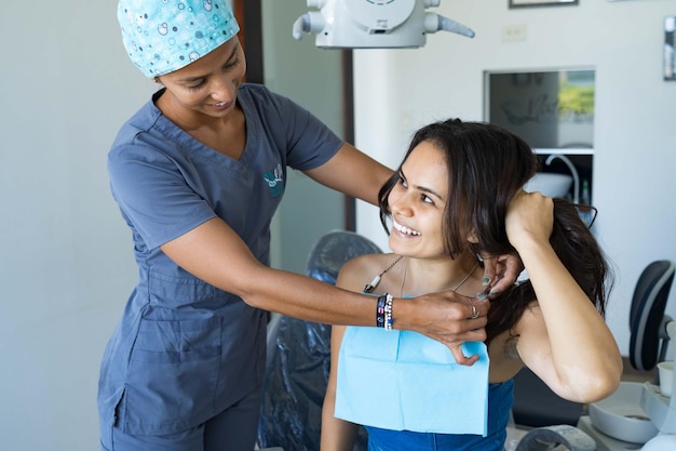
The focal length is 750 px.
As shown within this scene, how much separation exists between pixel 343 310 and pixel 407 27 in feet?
1.64

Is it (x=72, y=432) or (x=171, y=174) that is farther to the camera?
(x=72, y=432)

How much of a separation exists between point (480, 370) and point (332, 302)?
0.29m

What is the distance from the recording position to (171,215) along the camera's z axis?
1120mm

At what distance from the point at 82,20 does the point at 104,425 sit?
3.58 feet

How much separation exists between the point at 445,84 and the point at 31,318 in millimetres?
2639

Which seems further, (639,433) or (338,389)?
(639,433)

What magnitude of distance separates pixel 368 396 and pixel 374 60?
3.12m

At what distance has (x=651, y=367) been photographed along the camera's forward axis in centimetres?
242

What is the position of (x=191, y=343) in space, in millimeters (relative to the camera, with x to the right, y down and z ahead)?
(-250, 201, 1278)

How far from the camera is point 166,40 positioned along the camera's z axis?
1.11 metres

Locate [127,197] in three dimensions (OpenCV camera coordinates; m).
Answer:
(-0.32, -0.04, 1.15)

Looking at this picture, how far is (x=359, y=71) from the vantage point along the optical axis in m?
4.11

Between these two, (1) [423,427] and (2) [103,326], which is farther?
(2) [103,326]

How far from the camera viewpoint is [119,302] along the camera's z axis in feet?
6.91

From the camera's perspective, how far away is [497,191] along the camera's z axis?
1.19 meters

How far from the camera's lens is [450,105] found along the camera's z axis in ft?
12.8

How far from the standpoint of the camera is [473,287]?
1.39m

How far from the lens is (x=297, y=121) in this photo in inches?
57.1

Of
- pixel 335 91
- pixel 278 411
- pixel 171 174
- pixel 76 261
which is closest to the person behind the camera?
pixel 171 174

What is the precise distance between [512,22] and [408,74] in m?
0.59

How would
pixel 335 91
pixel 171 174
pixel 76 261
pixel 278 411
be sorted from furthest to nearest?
pixel 335 91 > pixel 76 261 > pixel 278 411 > pixel 171 174

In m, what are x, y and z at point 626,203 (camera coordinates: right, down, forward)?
(1.41, -0.11, 3.65)
